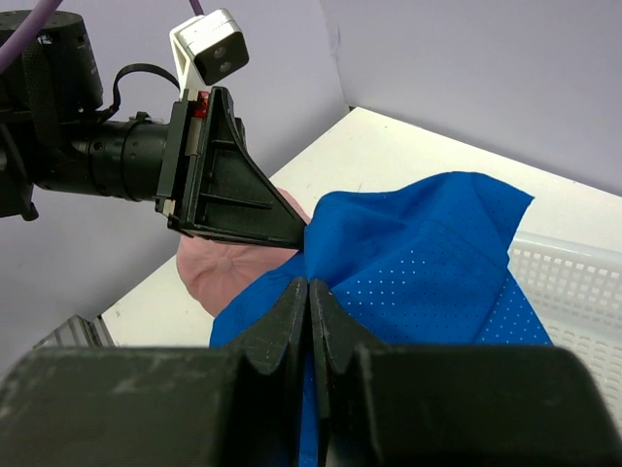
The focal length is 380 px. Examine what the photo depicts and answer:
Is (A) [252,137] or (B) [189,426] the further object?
(A) [252,137]

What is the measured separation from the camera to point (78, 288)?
714 millimetres

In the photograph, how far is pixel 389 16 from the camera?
649 millimetres

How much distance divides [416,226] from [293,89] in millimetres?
711

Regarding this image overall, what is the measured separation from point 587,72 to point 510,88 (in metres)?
0.11

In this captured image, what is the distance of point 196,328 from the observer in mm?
624

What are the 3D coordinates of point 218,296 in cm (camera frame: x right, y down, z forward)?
(-9.6, 6.7, 40.3)

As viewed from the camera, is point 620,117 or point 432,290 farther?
point 620,117

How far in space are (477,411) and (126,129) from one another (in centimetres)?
28.1

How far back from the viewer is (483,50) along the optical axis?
558 millimetres

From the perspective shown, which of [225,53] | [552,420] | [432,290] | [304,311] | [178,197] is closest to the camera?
[552,420]

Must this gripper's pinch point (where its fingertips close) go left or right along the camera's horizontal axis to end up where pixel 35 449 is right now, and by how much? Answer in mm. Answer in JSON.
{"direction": "left", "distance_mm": 18}

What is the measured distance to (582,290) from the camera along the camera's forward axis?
419 millimetres

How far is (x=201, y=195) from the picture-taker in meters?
0.25

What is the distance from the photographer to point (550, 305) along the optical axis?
0.45 metres

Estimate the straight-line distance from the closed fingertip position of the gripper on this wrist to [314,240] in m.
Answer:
0.03

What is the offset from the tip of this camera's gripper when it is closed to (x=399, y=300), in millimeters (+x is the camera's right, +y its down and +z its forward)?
(39, 8, 2)

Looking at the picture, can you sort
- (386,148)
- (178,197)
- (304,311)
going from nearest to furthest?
(304,311)
(178,197)
(386,148)

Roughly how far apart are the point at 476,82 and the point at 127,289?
0.75m

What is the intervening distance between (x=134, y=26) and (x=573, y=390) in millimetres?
697

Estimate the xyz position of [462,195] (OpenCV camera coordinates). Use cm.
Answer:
(7.1, -1.7, 17.7)

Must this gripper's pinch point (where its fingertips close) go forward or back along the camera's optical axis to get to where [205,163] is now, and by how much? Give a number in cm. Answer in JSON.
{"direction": "forward", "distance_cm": 10.0}

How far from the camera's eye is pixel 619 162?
0.52 metres

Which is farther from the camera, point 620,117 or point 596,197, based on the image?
point 596,197

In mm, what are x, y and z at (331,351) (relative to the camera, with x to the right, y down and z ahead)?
(5, 24, 77)

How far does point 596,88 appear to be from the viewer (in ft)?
1.56

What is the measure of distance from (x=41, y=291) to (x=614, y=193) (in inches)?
37.16
